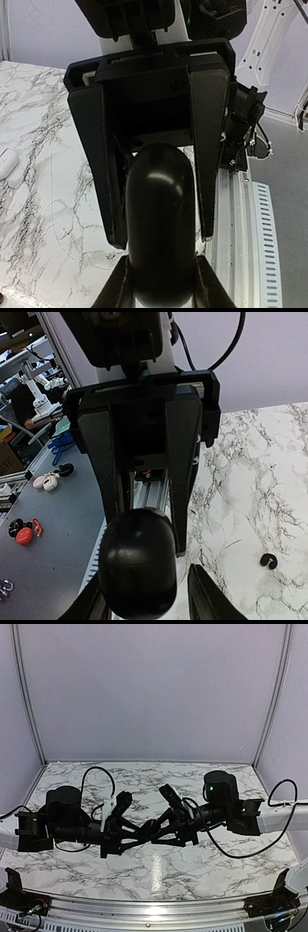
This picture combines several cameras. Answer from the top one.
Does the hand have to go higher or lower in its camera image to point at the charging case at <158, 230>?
up

